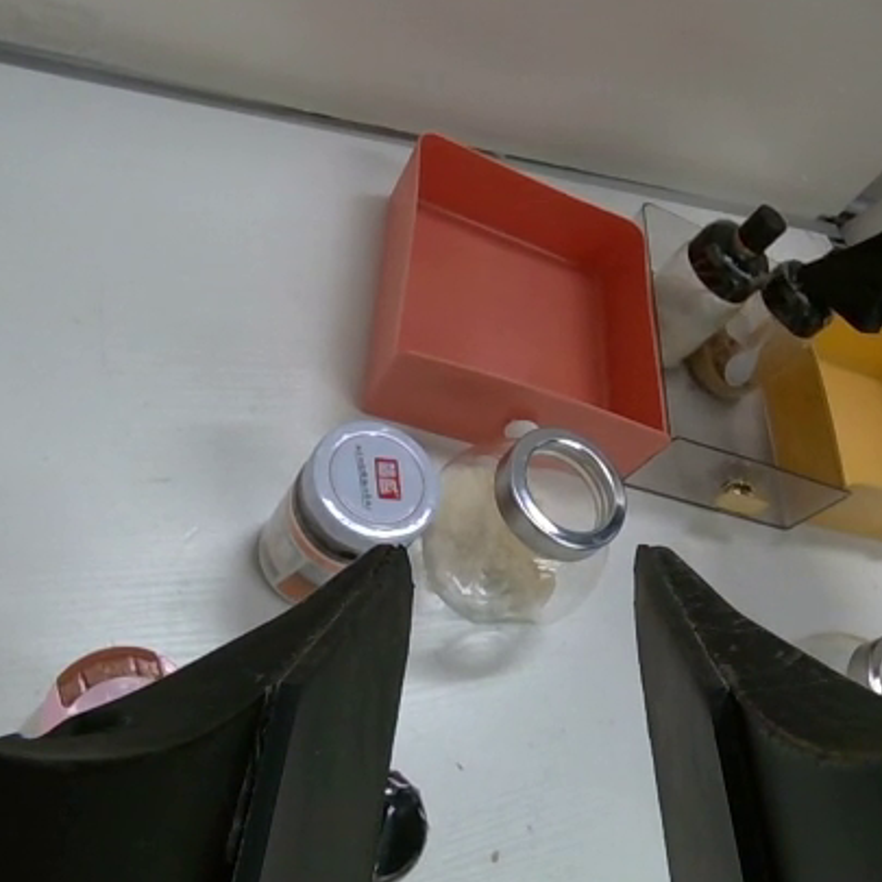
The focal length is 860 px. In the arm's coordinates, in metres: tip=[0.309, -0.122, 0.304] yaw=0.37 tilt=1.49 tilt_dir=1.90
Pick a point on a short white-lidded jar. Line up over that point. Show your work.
Short white-lidded jar: pixel (362, 493)
Going straight down, the gripper lands at: (201, 840)
Offset right in the image ≈ 0.022 m
Offset up in the image ≈ 0.129 m
Image right, in the arm's axes = (cos(yaw), sin(yaw)) = (cos(0.37), sin(0.37)) = (0.932, 0.362)
Image up, in the arm's axes = (-sin(yaw), cos(yaw)) = (-0.362, 0.932)
Move = offset right · image right + offset up · image up = 0.022 · (0.932, 0.362) + 0.129 · (-0.362, 0.932) = (-0.026, 0.128) m
New position = tip + move = (0.309, -0.122) + (-0.026, 0.128) = (0.283, 0.006) m
Distance to move = √((-0.026)² + 0.128²) = 0.131 m
Lined up before the move (within 0.02 m)? 0.131 ≥ 0.02, so no
